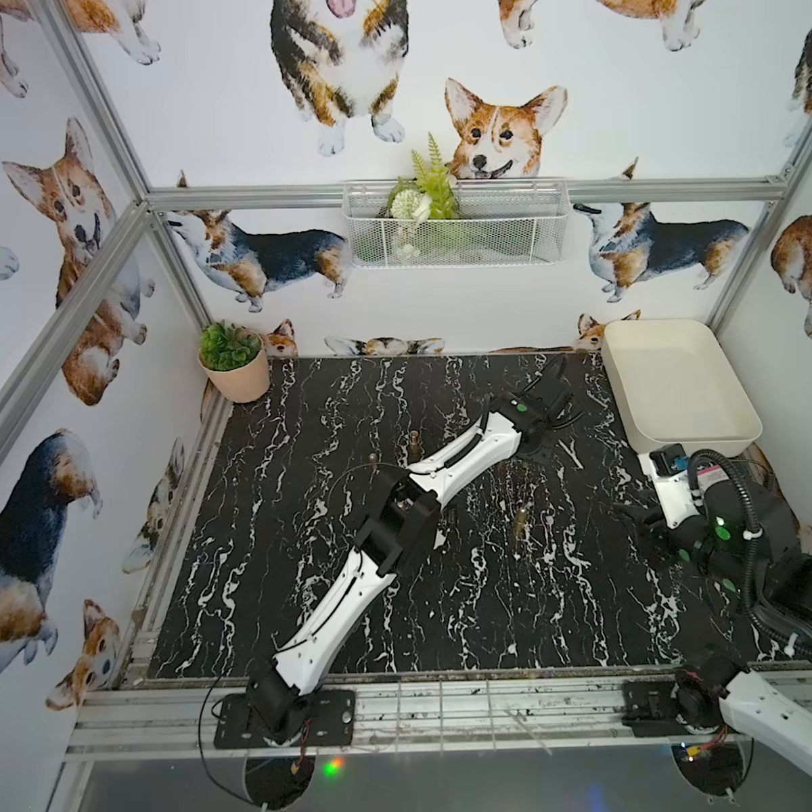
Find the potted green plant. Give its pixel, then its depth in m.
(234, 358), 1.056 m
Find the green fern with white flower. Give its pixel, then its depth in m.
(433, 195), 0.833 m
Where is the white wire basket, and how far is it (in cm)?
(435, 222), 85.7 cm
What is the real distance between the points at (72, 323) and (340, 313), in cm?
54.5
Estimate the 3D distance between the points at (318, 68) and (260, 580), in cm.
86.1
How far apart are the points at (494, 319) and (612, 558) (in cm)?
59.1
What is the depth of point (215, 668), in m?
0.80
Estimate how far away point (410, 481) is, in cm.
64.2
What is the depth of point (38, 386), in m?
0.65
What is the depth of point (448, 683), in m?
0.79
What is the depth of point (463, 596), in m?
0.87
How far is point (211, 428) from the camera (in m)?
1.14
